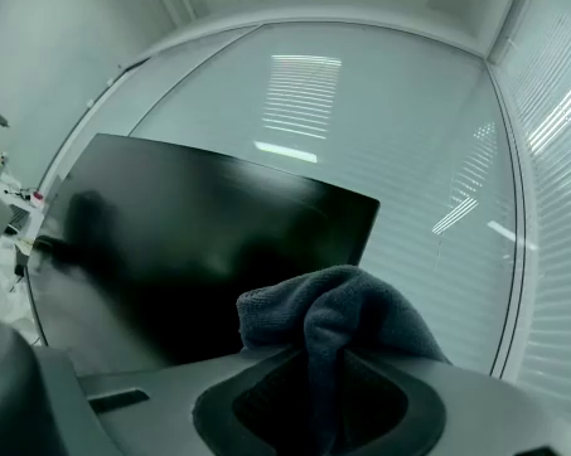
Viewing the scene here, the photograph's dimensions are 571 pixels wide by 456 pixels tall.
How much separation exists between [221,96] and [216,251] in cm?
67.2

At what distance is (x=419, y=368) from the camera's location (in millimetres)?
50

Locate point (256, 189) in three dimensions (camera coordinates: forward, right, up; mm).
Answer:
(160, -24, 32)

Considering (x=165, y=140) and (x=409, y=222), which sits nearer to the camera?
(x=409, y=222)

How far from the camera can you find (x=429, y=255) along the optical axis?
0.257 meters

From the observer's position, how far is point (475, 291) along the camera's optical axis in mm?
208

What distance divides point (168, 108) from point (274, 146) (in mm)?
591

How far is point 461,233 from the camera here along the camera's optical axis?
0.251m

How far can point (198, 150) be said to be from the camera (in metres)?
0.204

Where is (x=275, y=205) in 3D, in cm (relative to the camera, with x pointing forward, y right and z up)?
(14.9, -0.8, 1.7)

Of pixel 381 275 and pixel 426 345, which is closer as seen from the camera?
pixel 426 345

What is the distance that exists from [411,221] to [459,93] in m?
0.534

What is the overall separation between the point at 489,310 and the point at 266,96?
747 mm

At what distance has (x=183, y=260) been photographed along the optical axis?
5.83 inches

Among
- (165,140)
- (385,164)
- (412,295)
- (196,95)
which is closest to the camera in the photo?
(412,295)

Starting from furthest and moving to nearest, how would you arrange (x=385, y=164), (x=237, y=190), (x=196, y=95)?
1. (x=196, y=95)
2. (x=385, y=164)
3. (x=237, y=190)

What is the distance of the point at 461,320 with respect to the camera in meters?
0.201

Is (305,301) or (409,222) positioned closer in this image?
(305,301)

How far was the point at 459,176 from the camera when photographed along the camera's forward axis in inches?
11.39

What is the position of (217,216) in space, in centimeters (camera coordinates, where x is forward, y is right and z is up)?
(15.5, -5.5, 1.0)

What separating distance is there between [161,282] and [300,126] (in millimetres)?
430

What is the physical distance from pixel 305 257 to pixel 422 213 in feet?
0.928

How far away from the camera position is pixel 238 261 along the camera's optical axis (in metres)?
0.138
